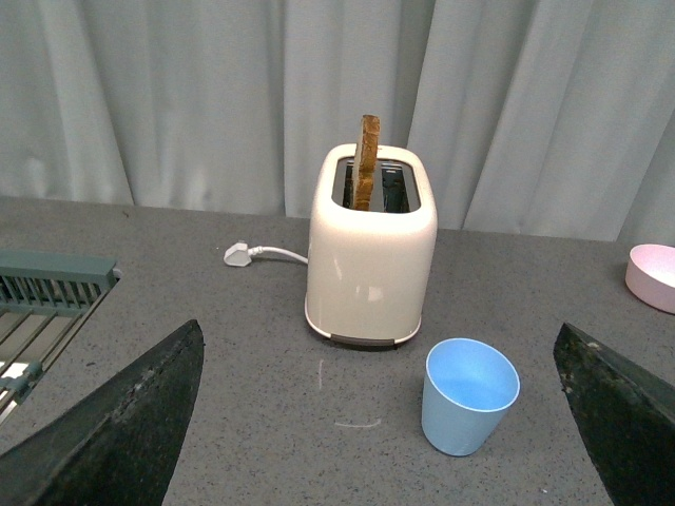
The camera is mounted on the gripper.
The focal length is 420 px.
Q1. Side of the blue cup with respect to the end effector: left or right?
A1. Right.

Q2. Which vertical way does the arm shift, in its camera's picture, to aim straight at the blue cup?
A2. Down.

